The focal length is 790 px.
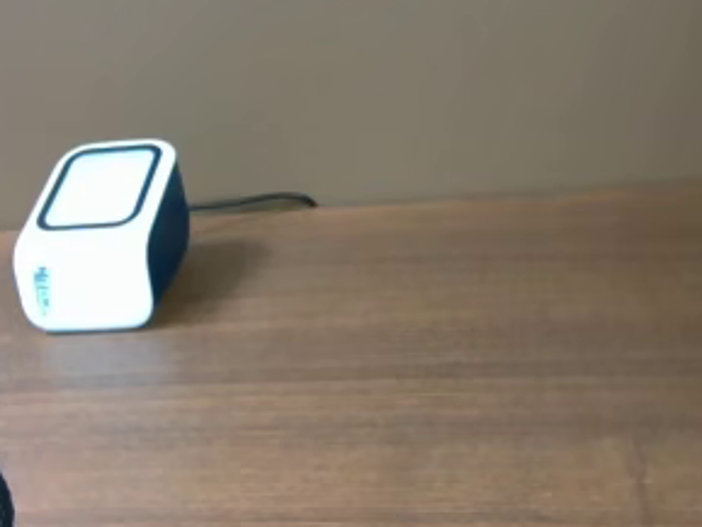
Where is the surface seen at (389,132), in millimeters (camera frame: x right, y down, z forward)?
(32, -104, 616)

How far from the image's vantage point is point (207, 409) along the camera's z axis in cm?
43.1

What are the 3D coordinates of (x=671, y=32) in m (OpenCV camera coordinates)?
(0.235, -0.168, 0.554)

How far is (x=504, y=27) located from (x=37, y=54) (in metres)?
0.360

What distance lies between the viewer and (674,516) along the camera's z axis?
1.060 ft

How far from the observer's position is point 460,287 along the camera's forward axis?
0.509 m

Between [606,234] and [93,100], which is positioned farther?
[93,100]

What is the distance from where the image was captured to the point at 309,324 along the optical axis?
1.618 ft

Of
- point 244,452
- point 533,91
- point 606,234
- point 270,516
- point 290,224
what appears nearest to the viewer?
point 270,516

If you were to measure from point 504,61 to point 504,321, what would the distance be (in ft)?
0.712

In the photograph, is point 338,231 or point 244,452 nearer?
point 244,452

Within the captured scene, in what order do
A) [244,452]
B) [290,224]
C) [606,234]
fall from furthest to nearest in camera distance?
[290,224] → [606,234] → [244,452]

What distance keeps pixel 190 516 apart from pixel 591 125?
411 millimetres

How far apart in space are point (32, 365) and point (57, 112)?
0.782 ft

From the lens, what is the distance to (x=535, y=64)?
576 mm

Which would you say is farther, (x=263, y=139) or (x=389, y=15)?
(x=263, y=139)

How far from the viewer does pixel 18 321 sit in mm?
546

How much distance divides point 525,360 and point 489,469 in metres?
0.087

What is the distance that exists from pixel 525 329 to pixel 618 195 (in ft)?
0.662

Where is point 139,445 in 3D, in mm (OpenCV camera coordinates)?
(-107, 92, 412)

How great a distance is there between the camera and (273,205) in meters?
0.659

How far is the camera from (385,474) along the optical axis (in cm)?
36.8

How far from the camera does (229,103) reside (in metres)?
0.619
